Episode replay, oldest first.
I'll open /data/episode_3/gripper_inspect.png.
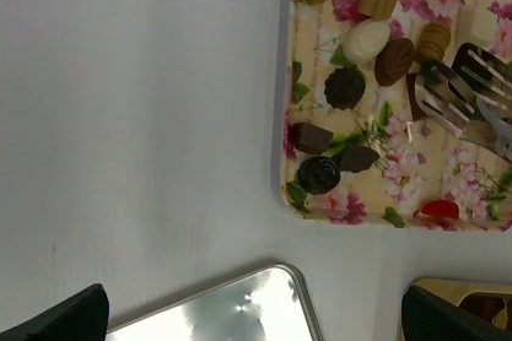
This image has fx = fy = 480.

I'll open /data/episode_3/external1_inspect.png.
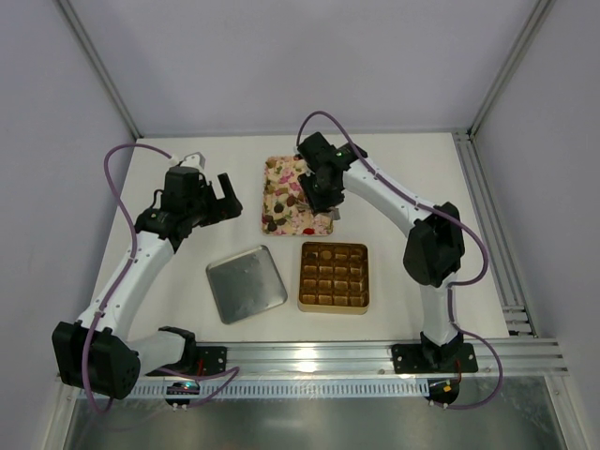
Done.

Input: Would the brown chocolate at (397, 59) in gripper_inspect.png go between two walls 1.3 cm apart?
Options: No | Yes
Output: No
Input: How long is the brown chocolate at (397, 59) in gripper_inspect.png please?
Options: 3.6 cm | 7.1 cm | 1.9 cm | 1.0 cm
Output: 3.6 cm
